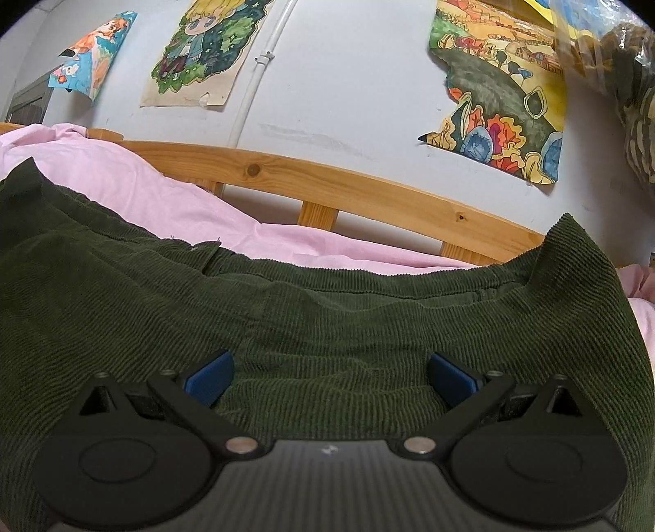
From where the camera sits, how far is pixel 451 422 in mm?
63

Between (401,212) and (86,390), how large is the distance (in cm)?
41.5

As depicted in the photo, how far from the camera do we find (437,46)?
37.7cm

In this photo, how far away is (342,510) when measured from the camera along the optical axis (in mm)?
39

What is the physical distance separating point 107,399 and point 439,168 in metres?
0.50

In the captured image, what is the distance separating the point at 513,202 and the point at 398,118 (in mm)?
242

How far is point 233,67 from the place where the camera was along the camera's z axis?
17.64 inches

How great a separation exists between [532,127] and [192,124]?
641 mm

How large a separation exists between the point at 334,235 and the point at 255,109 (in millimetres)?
276

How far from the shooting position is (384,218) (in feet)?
1.38

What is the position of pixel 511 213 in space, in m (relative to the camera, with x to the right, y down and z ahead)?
(0.311, -0.124, 0.449)

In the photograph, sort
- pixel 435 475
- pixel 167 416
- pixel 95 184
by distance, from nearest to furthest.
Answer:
pixel 435 475
pixel 167 416
pixel 95 184

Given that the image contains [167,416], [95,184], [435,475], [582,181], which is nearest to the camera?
[435,475]

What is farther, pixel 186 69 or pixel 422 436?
pixel 186 69

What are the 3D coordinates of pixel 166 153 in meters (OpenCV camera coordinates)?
(-0.297, -0.235, 0.444)

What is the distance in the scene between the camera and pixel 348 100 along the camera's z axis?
0.43m

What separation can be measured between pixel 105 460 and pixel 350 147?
49.4cm

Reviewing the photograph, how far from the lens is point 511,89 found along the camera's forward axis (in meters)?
0.38

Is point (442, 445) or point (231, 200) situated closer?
point (442, 445)

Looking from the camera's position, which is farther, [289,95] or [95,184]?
[289,95]

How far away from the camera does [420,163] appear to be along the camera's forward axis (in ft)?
1.47

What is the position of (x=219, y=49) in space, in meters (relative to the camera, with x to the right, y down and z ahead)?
(-0.230, -0.481, 0.446)

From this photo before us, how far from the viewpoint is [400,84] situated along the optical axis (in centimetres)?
41.3
